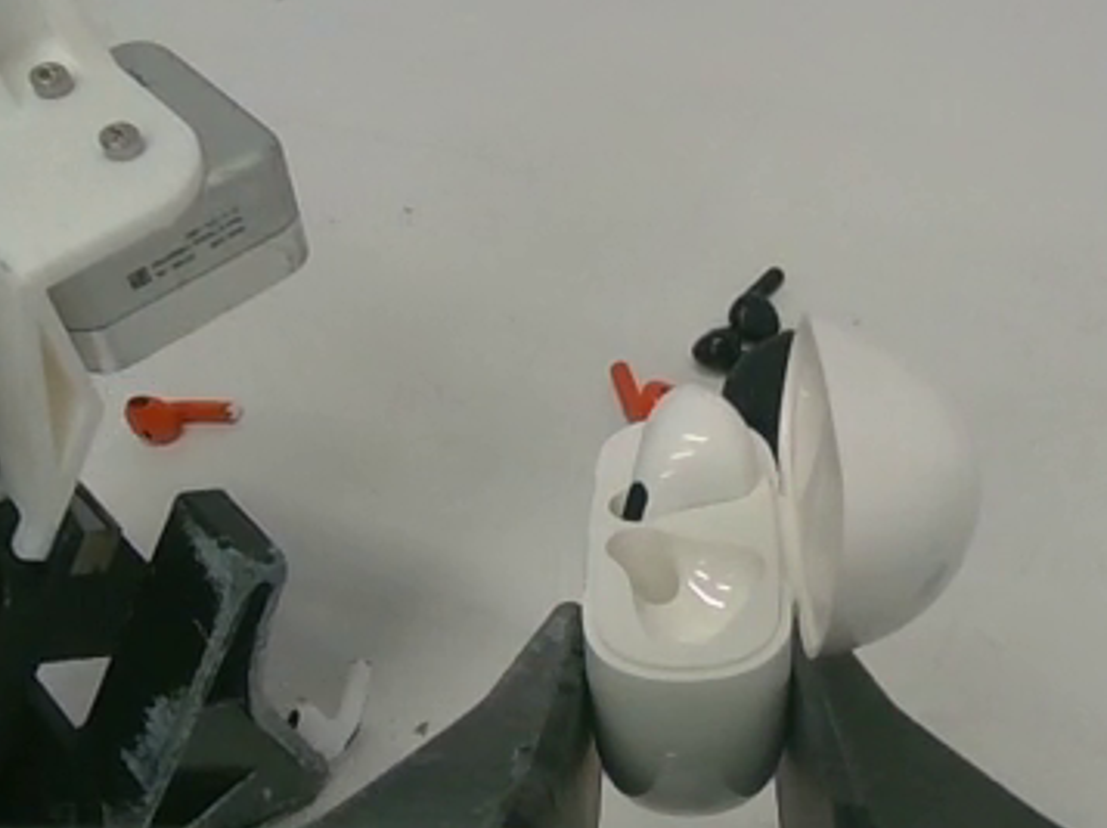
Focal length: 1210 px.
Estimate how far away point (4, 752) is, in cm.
20.4
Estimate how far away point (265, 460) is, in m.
0.365
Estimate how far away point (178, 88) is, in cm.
18.1
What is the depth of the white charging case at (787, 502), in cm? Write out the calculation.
Actual size ≈ 4.5 cm
Opposite edges: (596, 711), (906, 373)
Apparent size = √((906 − 596)² + (711 − 373)²) = 459 px
Distance = focal length × actual size / apparent size = 1210 × 4.5 / 459 = 11.9 cm
